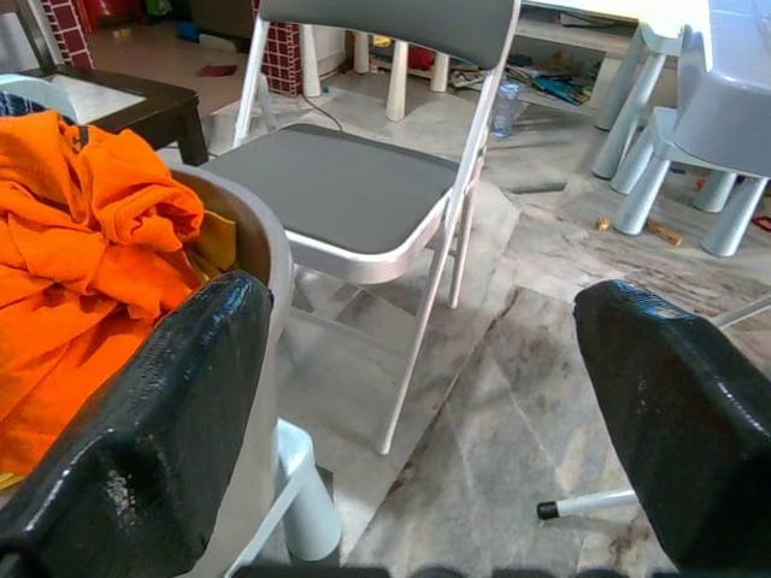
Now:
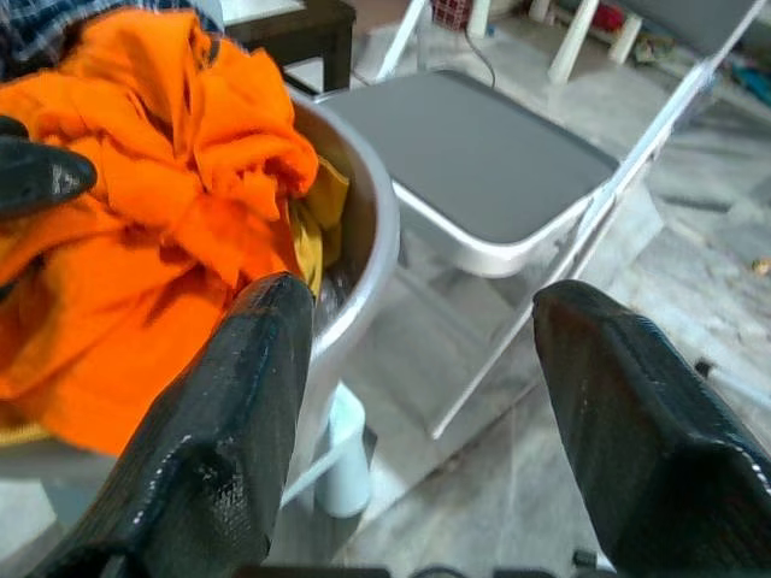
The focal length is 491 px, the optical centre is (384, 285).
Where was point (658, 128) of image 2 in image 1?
[477, 129]
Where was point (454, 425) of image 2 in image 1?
[399, 436]
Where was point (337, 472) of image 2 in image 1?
[302, 507]
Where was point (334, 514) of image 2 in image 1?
[311, 558]
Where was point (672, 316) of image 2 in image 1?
[551, 283]
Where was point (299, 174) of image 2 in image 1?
[188, 212]
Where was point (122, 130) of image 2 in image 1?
[23, 209]
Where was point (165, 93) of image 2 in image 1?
[50, 174]
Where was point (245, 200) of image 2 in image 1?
[148, 241]
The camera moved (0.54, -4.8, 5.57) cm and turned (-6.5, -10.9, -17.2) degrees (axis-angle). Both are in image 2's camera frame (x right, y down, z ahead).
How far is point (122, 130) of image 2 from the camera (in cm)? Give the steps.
Same point in image 1: (23, 209)
Lens distortion: small
With the camera's turn undone = (23, 209) rotated by (6.5, 10.9, 17.2) degrees = (182, 79)
Shift in x = 182 - 122 = 60 px
Pixels from centre = 182 - 384 = -202 px
Depth = (focal length × move right - pixels from centre × move ahead) / shift = (491 × 0.54 - (-202) × 5.57) / 60 = (265.14 - (-1125.14)) / 60 = 1390.28 / 60 = 23.2 cm
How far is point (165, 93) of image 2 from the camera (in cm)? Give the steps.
Same point in image 1: (50, 174)
Lens distortion: small
With the camera's turn undone = (50, 174) rotated by (6.5, 10.9, 17.2) degrees = (212, 51)
Shift in x = 212 - 165 = 47 px
Pixels from centre = 212 - 384 = -172 px
Depth = (focal length × move right - pixels from centre × move ahead) / shift = (491 × 0.54 - (-172) × 5.57) / 47 = (265.14 - (-958.04)) / 47 = 1223.18 / 47 = 26.0 cm
